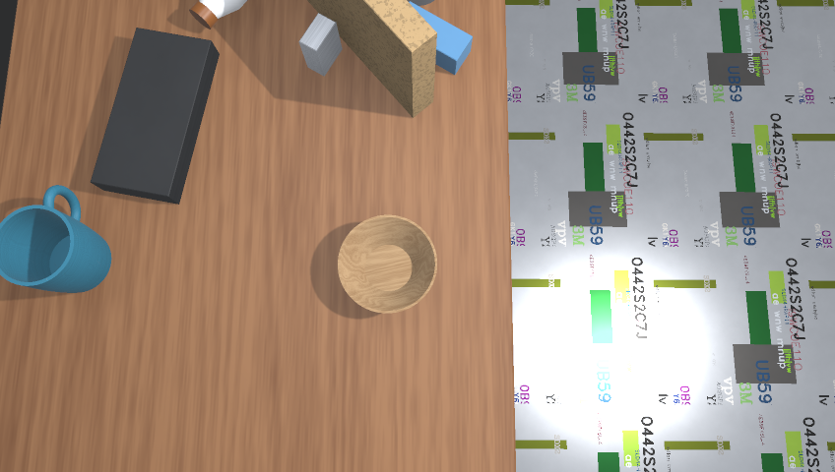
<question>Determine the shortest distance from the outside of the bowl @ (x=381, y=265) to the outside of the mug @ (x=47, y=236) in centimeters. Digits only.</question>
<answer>25</answer>
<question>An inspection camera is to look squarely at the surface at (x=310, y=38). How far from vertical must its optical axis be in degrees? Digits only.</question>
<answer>0</answer>
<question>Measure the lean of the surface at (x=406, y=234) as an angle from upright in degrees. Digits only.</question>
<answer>40</answer>
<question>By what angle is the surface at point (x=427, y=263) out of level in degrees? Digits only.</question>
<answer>50</answer>
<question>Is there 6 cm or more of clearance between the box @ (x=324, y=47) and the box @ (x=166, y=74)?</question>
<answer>yes</answer>
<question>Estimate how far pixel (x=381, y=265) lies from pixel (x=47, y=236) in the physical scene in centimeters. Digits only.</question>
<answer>35</answer>
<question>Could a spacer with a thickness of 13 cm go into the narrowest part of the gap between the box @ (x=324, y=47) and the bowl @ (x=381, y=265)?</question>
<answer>yes</answer>
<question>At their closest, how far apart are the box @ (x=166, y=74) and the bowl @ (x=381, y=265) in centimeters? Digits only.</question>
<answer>19</answer>
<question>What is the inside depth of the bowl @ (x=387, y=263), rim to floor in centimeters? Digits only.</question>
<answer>3</answer>
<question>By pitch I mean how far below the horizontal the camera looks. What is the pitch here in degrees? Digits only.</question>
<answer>78</answer>
